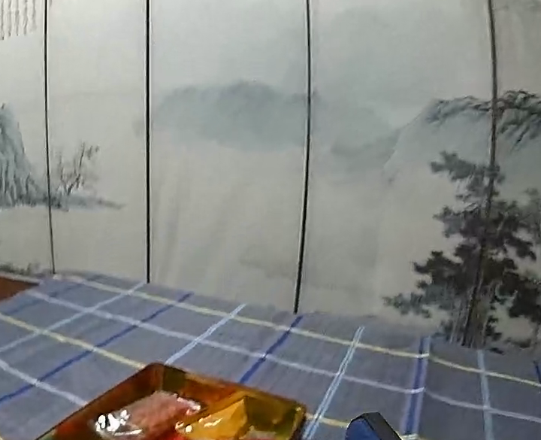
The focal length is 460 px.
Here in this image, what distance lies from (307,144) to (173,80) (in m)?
0.447

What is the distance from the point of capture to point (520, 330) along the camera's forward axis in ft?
3.640

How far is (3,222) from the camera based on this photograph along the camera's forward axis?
1.692 meters

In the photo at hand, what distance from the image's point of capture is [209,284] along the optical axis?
1.397 meters

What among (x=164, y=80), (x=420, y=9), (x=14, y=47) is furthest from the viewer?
(x=14, y=47)

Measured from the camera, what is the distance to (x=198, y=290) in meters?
1.410

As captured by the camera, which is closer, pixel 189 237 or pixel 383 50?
pixel 383 50

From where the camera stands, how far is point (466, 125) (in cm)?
108.8

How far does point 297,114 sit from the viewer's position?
123.7cm

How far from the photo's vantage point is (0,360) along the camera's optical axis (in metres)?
0.499

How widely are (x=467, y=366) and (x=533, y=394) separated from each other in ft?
0.378

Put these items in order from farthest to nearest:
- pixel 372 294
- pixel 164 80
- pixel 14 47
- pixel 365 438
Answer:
pixel 14 47
pixel 164 80
pixel 372 294
pixel 365 438

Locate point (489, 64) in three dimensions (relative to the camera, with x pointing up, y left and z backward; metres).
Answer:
(0.398, -0.576, -1.042)

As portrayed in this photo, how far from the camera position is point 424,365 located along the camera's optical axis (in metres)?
0.606

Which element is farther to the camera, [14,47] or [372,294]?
[14,47]

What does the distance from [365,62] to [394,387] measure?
2.841ft

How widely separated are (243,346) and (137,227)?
0.920m

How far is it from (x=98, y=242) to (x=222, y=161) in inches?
22.08

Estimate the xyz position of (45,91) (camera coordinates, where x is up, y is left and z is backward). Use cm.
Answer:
(50.1, 80.1, -152.6)

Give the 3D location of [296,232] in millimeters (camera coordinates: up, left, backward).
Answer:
(-34, -72, -1288)

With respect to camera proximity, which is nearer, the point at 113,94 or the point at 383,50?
the point at 383,50

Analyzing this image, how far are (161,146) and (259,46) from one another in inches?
16.92

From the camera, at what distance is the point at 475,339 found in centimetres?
114.5
